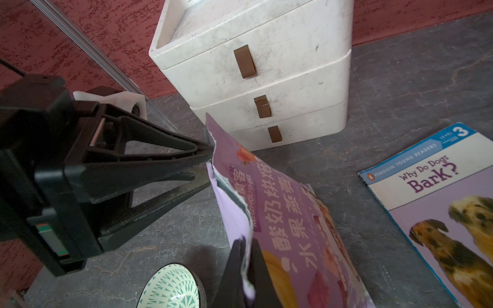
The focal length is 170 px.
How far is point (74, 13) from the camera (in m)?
0.580
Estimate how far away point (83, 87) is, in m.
0.651
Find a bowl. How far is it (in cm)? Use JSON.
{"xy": [170, 290], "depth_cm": 29.4}
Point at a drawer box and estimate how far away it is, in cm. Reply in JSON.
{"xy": [293, 53], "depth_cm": 22.8}
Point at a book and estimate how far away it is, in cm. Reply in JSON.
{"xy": [427, 192], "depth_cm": 23.8}
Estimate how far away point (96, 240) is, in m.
0.100
